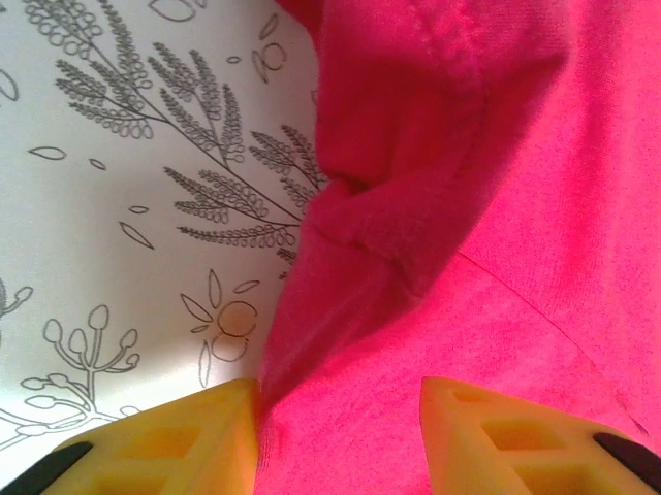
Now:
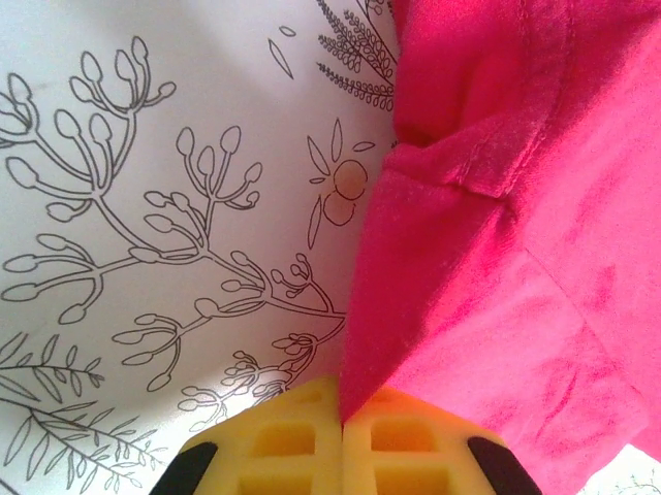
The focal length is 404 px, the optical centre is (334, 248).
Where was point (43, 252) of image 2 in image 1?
out of view
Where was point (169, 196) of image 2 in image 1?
[47, 378]
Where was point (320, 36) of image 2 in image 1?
[176, 203]
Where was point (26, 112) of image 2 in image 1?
out of view
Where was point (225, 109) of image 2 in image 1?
[87, 294]
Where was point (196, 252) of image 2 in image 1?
[84, 416]
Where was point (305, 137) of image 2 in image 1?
[178, 295]
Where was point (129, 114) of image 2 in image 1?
out of view
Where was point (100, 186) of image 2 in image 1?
out of view
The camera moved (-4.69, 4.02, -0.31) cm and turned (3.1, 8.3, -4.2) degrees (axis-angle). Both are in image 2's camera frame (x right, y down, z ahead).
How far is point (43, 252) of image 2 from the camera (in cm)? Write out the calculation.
Match in image 1: out of view, so can't triangulate
Depth by eye ≈ 7.3 cm
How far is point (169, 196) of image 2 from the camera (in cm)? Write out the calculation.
Match in image 1: (47, 378)
Lens distortion: small
Without the rotation = (47, 378) rotated by (-3.1, -8.3, 4.2) degrees = (-71, 394)
Disparity in x = -71 − 169 = -240 px
Pixels from centre = -71 − 334 = -405 px
Depth = (focal length × move right − pixels from centre × move ahead) / disparity = (404 × (-4.69) − (-405) × (-0.31)) / (-240) = (-1894.76 − 125.55) / (-240) = -2020.31 / (-240) = 8.4 cm
